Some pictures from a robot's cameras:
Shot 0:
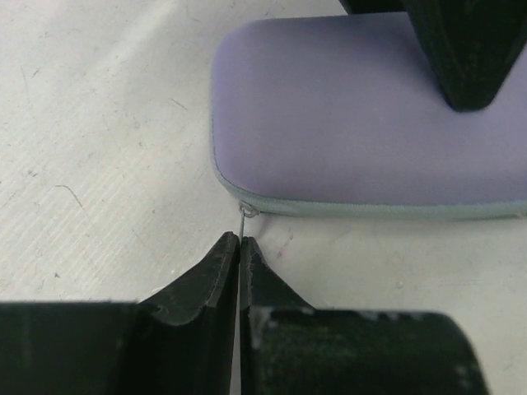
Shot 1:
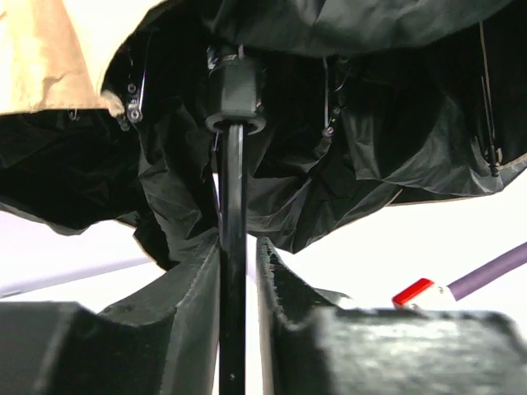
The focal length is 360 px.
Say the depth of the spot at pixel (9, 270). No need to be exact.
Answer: 54 centimetres
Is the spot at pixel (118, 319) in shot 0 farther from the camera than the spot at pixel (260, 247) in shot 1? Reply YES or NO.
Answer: NO
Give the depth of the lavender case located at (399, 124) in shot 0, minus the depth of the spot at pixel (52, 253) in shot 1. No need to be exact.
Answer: -47 centimetres
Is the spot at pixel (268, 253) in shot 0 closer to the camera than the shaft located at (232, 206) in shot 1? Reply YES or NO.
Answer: NO
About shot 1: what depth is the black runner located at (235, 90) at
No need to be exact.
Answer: 12 centimetres
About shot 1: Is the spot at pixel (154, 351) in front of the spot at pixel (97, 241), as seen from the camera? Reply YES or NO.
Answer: YES
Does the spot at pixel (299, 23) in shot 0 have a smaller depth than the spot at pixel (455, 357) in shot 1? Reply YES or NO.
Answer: NO
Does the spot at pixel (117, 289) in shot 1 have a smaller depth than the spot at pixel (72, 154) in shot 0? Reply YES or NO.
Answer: NO
